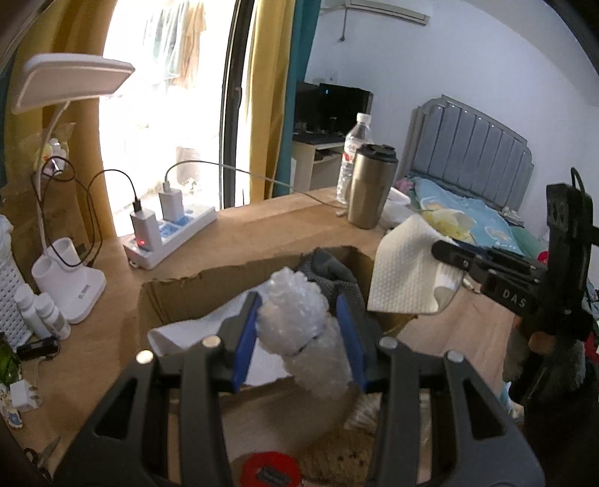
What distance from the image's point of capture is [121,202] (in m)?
1.460

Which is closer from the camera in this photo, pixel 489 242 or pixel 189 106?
pixel 489 242

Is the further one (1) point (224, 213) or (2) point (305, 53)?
(2) point (305, 53)

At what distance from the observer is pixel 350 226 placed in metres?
0.474

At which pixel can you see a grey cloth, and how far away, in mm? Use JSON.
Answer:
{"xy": [330, 270], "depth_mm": 261}

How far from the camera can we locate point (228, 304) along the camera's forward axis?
231mm

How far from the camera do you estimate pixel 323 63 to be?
1.658 meters

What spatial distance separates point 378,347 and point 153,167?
6.401ft

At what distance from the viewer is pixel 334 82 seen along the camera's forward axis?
1725 millimetres

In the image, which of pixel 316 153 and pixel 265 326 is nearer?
pixel 265 326

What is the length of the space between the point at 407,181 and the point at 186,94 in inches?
73.11

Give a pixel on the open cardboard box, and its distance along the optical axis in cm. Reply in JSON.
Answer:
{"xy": [180, 296], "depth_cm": 21.5}

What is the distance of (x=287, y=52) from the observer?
785 millimetres

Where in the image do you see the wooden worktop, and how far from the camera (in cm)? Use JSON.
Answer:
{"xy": [262, 225], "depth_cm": 44.3}

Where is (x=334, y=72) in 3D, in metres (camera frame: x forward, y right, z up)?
(1.676, 0.337, 1.561)

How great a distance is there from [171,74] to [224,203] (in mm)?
992

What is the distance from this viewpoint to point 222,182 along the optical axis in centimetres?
126.6

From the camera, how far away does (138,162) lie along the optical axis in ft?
4.620

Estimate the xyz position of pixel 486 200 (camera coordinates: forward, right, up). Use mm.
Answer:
(1743, 1946, 428)

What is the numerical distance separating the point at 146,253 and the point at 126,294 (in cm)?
7.1
